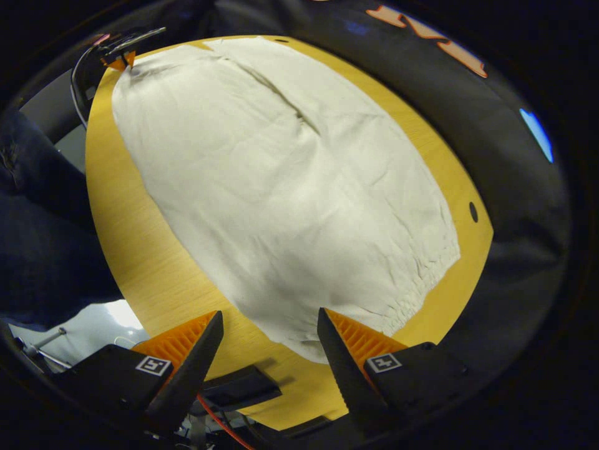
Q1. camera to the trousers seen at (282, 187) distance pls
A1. About 21.5 cm.

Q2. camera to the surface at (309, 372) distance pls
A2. About 17.6 cm.

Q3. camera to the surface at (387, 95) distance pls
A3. About 39.8 cm.

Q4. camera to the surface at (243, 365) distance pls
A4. About 16.2 cm.

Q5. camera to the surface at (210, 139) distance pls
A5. About 21.2 cm.

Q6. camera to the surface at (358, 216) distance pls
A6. About 22.8 cm.

